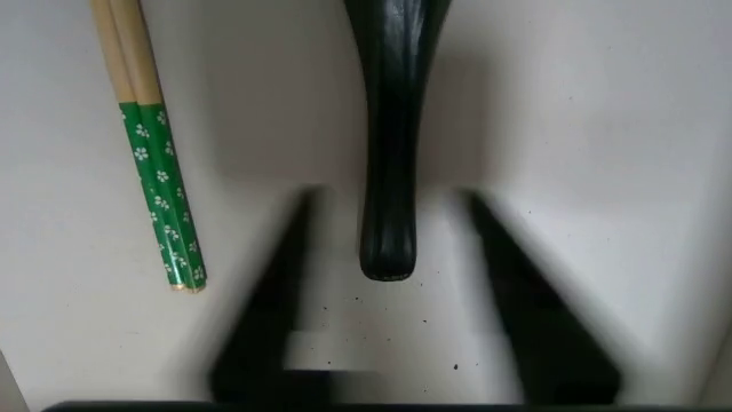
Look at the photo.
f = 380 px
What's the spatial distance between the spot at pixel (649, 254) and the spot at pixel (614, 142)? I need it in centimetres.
Roughly 6 cm
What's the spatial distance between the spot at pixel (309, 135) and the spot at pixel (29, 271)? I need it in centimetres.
Roughly 14 cm
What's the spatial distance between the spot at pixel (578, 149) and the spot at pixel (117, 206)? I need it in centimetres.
Roughly 19 cm
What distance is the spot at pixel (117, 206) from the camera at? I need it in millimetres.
Roughly 160 mm
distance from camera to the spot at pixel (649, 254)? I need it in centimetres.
Roughly 16 cm
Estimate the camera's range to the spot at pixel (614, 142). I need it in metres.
Roughly 0.15 m
